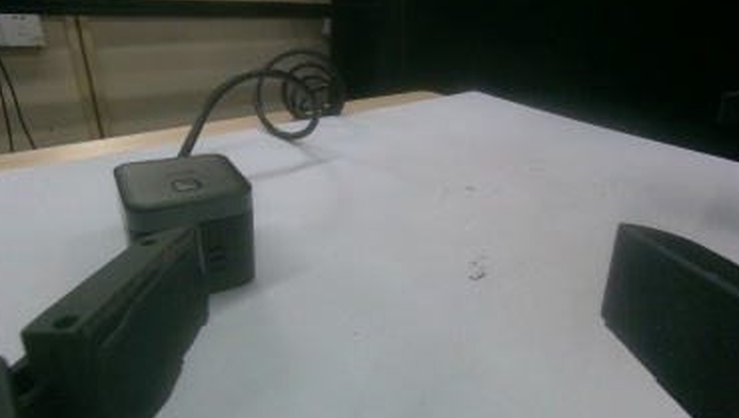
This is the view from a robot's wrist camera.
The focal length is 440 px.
[request] Point to the power cube.
[reply] <184, 203>
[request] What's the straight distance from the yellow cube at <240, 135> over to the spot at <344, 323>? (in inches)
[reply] The camera can't see the yellow cube from here.
